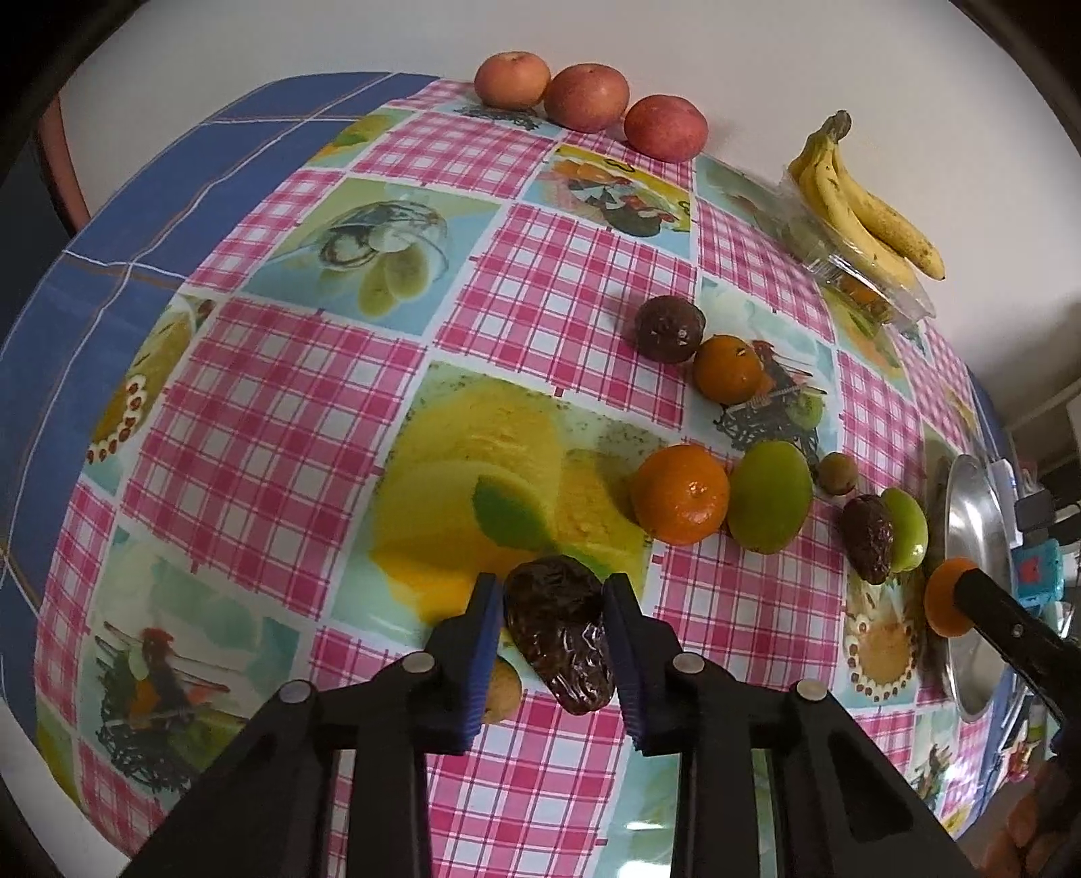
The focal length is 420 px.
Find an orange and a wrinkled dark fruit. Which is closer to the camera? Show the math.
Orange: at (681, 485), depth ≈ 14.4 cm
Wrinkled dark fruit: at (553, 605), depth ≈ 12.0 cm
Comparison: 12.0 < 14.4
Closer to the camera: wrinkled dark fruit
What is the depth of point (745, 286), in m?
0.235
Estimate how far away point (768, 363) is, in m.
0.218
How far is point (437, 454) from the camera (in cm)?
15.7
